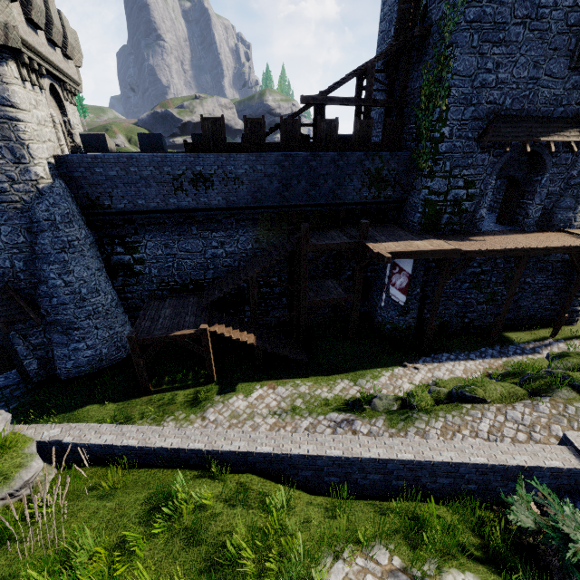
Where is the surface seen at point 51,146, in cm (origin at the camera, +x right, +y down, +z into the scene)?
(-1067, -642, 1295)

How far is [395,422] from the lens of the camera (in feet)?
35.5

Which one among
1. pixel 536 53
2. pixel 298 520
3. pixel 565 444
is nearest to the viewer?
pixel 298 520

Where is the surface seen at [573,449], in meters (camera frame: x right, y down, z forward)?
(6.11, 3.45, 6.25)

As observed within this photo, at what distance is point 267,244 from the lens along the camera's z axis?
17.2m

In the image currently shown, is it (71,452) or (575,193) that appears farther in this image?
(575,193)

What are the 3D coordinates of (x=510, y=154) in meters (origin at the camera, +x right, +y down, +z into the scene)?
(11.16, -6.85, 14.66)

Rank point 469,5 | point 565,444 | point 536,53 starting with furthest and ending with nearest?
point 536,53
point 469,5
point 565,444

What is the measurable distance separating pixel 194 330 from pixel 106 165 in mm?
8745

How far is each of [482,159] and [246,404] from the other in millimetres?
16625

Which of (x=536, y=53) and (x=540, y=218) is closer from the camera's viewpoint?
(x=536, y=53)

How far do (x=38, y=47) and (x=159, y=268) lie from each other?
34.1 feet

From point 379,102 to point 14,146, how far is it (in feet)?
55.6

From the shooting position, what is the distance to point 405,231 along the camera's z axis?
1611 centimetres

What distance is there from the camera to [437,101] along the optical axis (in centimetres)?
1385

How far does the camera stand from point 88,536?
192 inches

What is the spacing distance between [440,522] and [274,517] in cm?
317

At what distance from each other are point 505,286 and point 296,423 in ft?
49.1

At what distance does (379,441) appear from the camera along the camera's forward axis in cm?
643

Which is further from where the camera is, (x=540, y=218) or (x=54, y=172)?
(x=540, y=218)

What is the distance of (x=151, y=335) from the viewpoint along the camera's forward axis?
12.4 meters

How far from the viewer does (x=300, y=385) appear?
1386 centimetres

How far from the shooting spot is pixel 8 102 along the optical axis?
10680mm
